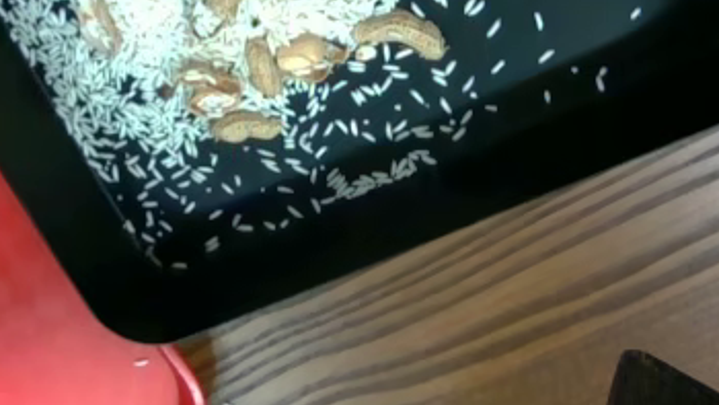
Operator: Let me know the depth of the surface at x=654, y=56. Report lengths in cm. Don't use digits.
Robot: Twenty-five centimetres.
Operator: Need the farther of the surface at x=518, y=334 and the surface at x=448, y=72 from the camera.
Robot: The surface at x=518, y=334.
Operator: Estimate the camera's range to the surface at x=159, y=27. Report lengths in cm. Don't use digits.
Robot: Twenty-four centimetres.
